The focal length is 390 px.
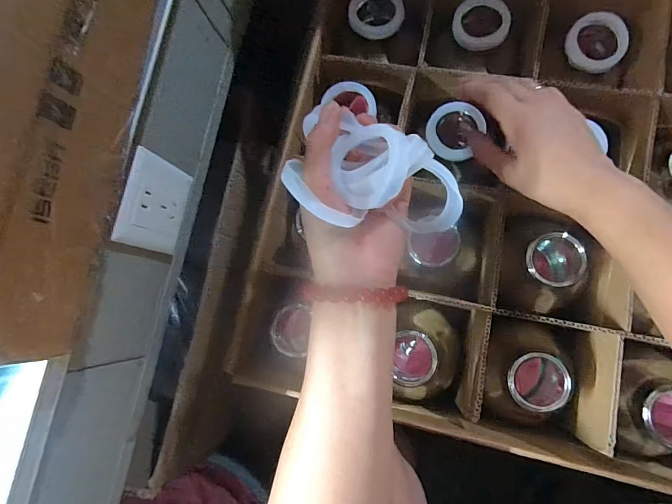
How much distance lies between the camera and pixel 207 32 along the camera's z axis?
1.340 ft

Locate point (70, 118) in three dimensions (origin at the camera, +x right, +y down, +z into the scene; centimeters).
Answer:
(-15.2, -7.7, 23.3)

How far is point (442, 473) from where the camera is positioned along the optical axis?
631mm

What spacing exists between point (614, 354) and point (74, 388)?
456 millimetres

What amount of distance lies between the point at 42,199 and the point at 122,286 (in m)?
0.153

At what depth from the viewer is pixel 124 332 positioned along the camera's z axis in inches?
14.78

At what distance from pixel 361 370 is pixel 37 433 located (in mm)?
221

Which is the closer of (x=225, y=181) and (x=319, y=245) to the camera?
(x=319, y=245)

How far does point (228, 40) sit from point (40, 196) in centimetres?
30.7

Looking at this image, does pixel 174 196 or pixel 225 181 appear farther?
pixel 225 181

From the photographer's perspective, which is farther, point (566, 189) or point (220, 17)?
point (220, 17)

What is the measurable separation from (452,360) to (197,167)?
0.344 metres

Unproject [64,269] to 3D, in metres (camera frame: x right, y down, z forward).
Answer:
(-0.161, 0.011, 0.242)

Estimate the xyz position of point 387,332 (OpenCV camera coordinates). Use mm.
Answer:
(36, 55, 266)

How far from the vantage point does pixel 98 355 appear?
0.349m

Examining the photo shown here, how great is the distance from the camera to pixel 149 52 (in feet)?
0.963

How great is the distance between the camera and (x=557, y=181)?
29.6 centimetres

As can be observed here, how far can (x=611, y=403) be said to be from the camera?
1.075 feet

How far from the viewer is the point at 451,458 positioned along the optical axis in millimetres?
641

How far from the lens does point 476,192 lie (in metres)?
0.384

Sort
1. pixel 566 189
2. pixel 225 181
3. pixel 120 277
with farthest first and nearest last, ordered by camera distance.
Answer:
pixel 225 181 → pixel 120 277 → pixel 566 189

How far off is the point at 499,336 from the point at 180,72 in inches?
16.26

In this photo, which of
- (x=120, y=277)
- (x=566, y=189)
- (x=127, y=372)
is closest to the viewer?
(x=566, y=189)
